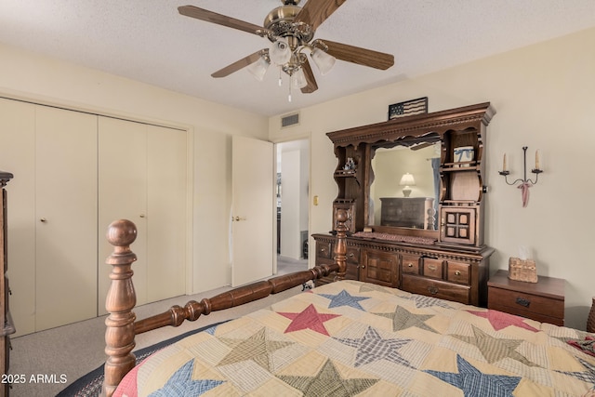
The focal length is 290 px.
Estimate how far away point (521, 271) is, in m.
2.193
